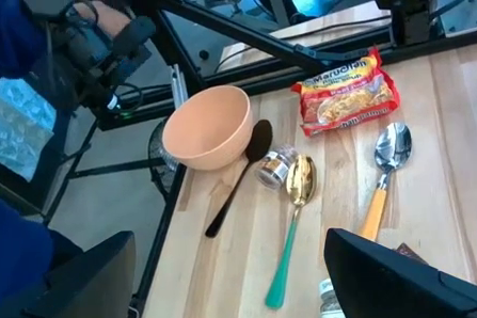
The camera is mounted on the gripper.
**Working up from the photo's lower edge, would the spice jar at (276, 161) be met later than the handle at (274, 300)?**
yes

**Reading the picture downward from its upper edge, which comes last, the handle or the spice jar?**
the handle

